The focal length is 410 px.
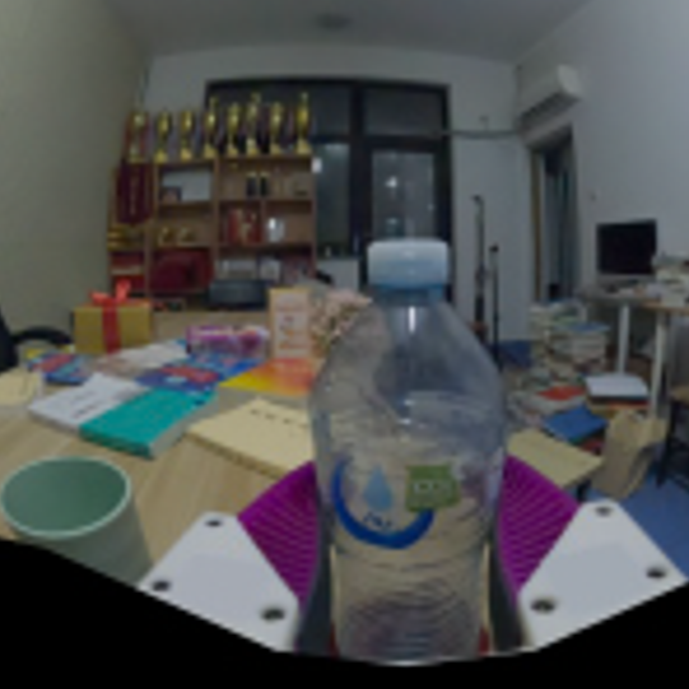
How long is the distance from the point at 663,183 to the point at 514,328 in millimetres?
2307

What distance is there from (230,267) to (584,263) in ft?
9.553

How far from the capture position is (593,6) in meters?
1.806

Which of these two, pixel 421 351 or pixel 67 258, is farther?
pixel 67 258

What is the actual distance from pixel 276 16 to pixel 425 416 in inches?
146.49

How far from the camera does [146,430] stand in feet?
1.467

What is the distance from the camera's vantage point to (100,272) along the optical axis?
2873 mm

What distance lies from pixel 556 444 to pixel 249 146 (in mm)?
3111

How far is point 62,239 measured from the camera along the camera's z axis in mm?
2230

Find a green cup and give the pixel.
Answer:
(72,509)

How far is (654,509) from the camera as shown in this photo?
3.891 feet

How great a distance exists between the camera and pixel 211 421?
1.627 ft

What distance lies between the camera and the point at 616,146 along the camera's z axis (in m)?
2.098

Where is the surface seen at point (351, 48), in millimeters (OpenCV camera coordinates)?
(-41, -2808, 3163)

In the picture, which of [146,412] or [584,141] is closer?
[146,412]

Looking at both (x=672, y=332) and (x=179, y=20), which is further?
(x=179, y=20)

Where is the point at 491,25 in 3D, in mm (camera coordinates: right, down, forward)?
(1193, -2792, 2582)

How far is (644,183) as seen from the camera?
1.892 meters
